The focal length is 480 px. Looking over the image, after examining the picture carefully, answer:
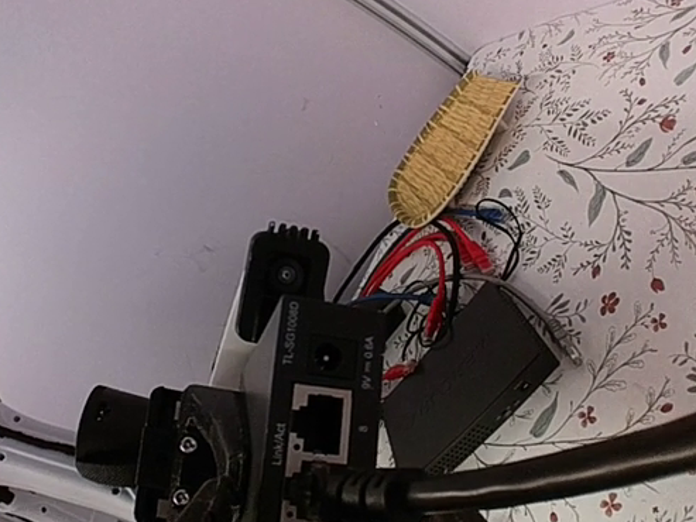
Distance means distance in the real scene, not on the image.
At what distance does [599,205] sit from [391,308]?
24.2 cm

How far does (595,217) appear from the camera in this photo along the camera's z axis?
346 millimetres

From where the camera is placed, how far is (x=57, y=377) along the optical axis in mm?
602

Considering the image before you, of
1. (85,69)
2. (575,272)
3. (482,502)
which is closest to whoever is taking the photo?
(482,502)

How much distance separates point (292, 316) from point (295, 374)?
1.3 centimetres

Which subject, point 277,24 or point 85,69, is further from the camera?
point 277,24

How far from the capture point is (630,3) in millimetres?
390

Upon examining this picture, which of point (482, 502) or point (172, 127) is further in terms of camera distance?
point (172, 127)

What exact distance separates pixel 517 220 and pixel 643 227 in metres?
0.14

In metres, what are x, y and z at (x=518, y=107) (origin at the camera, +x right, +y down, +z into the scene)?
(0.196, -0.173, 0.507)

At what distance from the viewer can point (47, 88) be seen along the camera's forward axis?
0.54 meters

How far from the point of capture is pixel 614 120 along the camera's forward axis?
0.36 meters

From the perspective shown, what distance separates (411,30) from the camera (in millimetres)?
676

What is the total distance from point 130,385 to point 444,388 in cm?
48.2

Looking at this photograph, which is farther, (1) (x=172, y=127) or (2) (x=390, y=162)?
(2) (x=390, y=162)

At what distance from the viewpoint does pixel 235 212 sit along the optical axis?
2.148 feet

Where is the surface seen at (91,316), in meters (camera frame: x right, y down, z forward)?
(-0.361, 0.080, 0.608)

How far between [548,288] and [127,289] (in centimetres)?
53.3

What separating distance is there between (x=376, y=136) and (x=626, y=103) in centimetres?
40.6

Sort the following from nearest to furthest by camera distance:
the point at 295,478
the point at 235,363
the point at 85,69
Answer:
the point at 295,478
the point at 235,363
the point at 85,69

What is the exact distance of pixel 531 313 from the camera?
36.7cm

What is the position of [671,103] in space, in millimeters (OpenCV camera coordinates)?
(259, -123, 310)

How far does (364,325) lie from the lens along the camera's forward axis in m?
0.11
